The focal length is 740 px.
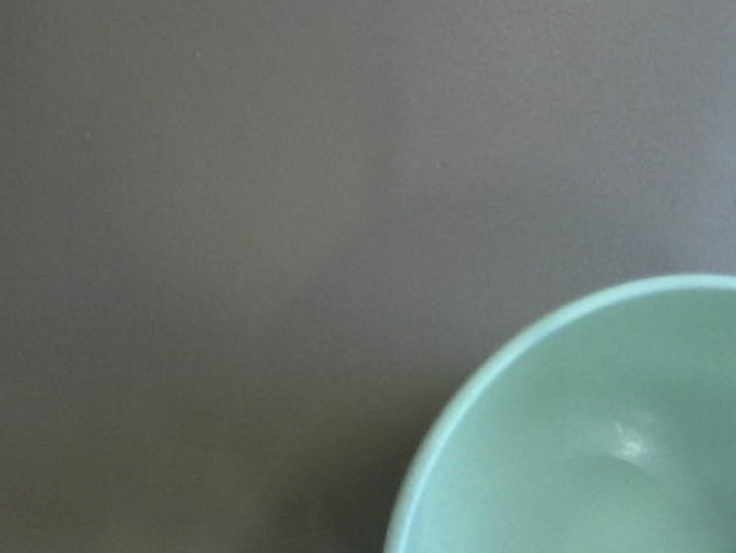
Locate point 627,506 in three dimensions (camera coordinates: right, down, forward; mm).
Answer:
(66, 58, 187)

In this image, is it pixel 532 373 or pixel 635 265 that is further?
pixel 635 265

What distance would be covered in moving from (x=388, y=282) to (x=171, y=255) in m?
0.055

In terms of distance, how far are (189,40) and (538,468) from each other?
13.8cm

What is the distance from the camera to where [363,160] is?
0.628ft

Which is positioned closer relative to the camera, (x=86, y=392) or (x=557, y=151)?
(x=86, y=392)

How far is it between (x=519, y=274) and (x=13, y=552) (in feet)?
0.463

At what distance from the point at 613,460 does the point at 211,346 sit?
105 mm

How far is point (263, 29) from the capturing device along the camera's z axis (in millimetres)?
189

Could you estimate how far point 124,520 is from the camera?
0.571ft

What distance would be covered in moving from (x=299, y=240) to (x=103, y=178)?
0.050 meters

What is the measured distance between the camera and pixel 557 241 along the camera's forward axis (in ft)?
0.659

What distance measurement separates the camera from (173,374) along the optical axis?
0.586 ft

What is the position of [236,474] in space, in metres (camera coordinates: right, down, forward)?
(-0.032, 0.048, 0.180)

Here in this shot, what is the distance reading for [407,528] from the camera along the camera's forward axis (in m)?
0.171

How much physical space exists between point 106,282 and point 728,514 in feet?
0.541

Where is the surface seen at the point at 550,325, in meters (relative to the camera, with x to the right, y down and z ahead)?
(0.044, 0.012, 0.176)

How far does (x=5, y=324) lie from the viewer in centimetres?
17.2

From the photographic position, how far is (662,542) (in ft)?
0.617

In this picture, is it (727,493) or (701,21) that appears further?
(701,21)

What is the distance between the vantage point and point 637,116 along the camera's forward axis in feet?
0.683
